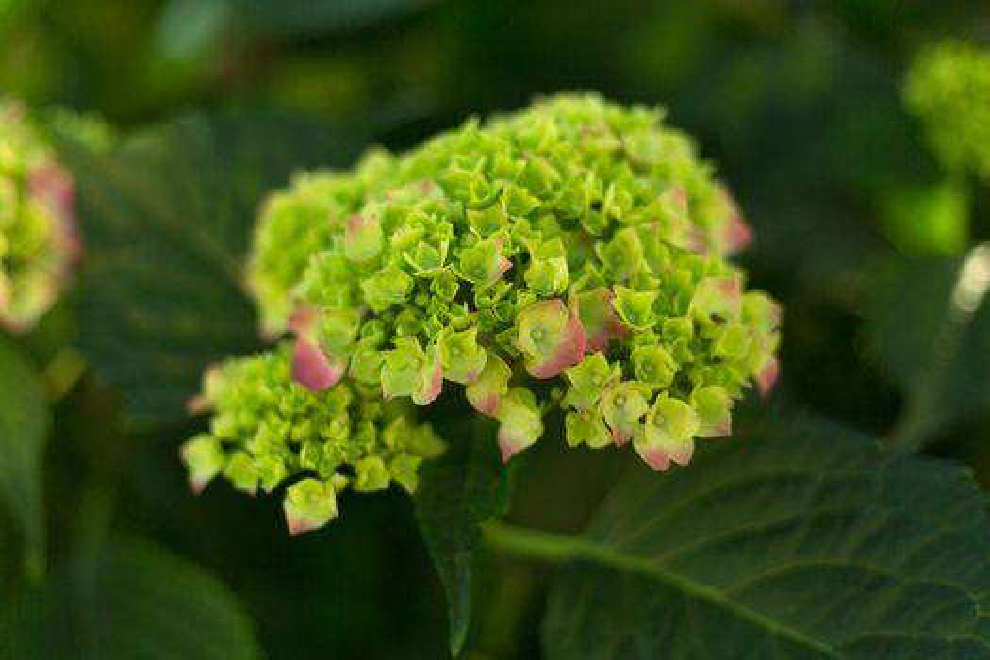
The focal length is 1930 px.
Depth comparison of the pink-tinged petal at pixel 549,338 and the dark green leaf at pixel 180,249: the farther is the dark green leaf.
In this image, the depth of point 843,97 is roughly 565 millimetres.
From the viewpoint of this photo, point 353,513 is 471 millimetres away.
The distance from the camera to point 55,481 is 501 millimetres.
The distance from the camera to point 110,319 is 452 millimetres.
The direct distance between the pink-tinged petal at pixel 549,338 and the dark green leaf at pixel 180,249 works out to 158 millimetres.
